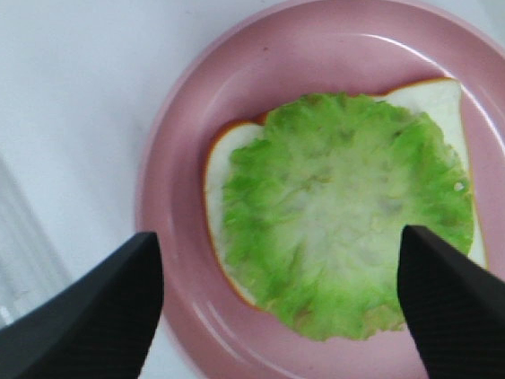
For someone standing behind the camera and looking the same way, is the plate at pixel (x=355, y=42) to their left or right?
Right
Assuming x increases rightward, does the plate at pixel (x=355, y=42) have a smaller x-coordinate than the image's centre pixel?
No
